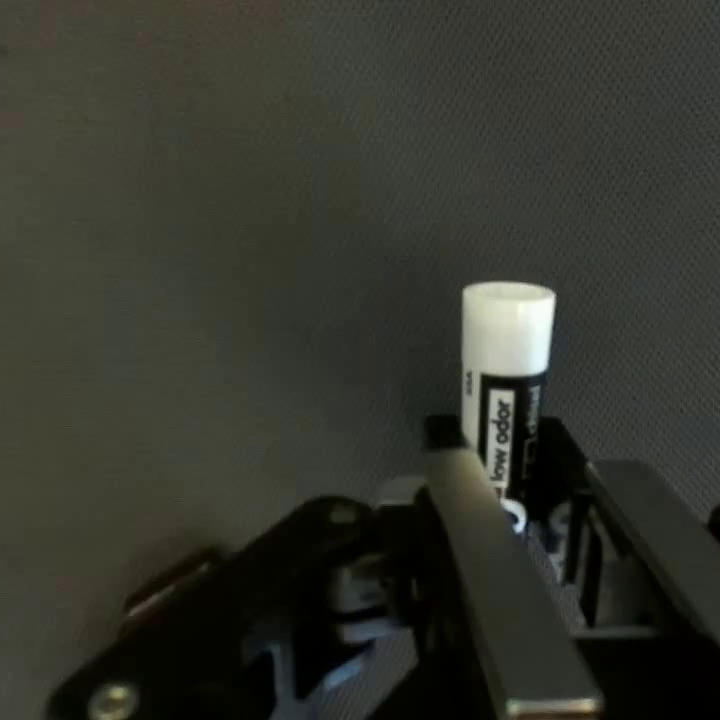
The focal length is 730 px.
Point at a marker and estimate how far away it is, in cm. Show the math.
Location: (508, 308)
Opposite edges: (461, 402), (540, 409)
Span in pixels = sqrt((540 - 461)^2 + (409 - 402)^2) = 79 px
Physical span: about 1.6 cm
Depth = focal length * physical span / span in pixels = 730 * 1.6 / 79 = 14.8 cm
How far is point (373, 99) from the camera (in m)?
0.174
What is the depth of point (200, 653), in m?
0.086
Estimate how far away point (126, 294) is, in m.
0.174
